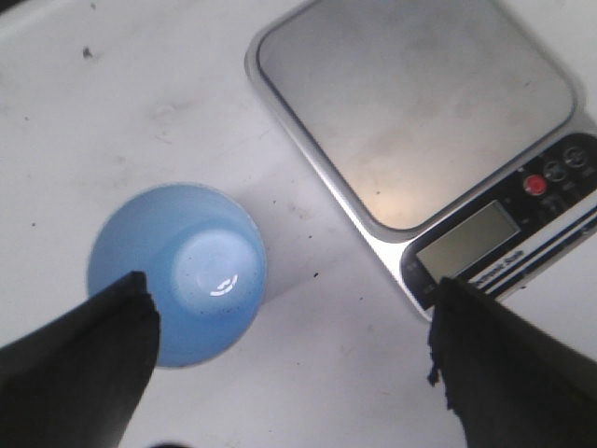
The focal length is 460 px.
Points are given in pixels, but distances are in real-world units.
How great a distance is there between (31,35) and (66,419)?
0.30m

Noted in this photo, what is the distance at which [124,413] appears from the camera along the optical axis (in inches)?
3.91

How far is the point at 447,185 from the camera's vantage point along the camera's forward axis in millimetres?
239

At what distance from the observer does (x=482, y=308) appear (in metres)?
0.09

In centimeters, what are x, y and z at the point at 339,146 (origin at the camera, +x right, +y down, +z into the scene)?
(2.1, -3.0, 24.3)

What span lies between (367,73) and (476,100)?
6.0cm

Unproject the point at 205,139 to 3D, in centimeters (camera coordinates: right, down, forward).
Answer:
(-5.8, -4.0, 28.5)

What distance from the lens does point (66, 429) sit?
7.8cm

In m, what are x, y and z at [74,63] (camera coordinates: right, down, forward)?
(-0.146, -0.091, 0.299)

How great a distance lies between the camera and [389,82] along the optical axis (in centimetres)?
24.7

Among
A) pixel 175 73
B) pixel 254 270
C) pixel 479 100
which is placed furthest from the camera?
pixel 175 73

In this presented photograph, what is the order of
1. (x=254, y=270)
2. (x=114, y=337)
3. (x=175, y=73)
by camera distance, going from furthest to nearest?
(x=175, y=73), (x=254, y=270), (x=114, y=337)

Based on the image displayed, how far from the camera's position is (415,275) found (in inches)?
9.60

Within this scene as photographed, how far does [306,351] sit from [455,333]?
167mm

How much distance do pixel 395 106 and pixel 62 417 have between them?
0.21 metres

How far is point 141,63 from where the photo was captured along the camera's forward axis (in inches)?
11.71

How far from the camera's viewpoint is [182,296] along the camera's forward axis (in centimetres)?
26.7

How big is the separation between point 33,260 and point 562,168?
1.008ft

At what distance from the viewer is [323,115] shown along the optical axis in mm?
246

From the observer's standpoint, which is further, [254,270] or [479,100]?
[254,270]

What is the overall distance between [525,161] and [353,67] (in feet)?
0.35

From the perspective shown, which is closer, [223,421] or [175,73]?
[223,421]

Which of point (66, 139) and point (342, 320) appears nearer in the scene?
point (342, 320)
